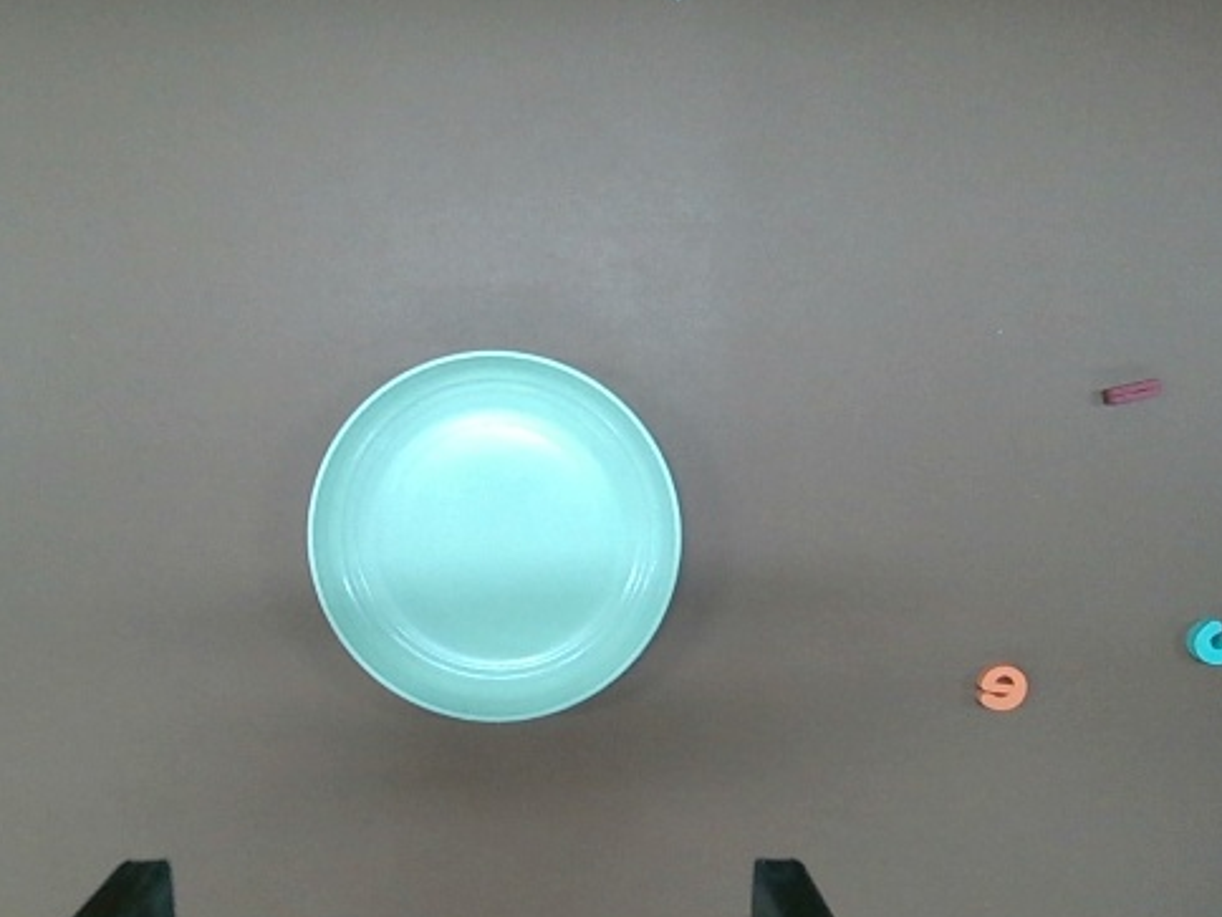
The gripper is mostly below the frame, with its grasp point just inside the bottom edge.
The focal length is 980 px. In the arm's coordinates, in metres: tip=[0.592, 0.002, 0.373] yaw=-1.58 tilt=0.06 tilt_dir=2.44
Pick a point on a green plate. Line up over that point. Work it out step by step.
Green plate: pixel (496, 526)
Going straight down, the gripper lands at: (536, 533)
Error right in the picture ≈ -0.022 m
Error up in the picture ≈ 0.004 m
Picture right, in the arm's axes = (cos(yaw), sin(yaw)) = (cos(-1.58), sin(-1.58)) = (-0.009, -1.000)
Picture up, in the arm's axes = (-sin(yaw), cos(yaw)) = (1.000, -0.009)
Move = error right × picture right + error up × picture up = -0.022 × (-0.009, -1.000) + 0.004 × (1.000, -0.009) = (0.004, 0.022) m
New position = tip + move = (0.592, 0.002) + (0.004, 0.022) = (0.596, 0.024) m
Length of the move = √(0.004² + 0.022²) = 0.022 m
Already lined up (within 0.02 m)? 0.022 ≥ 0.02, so no
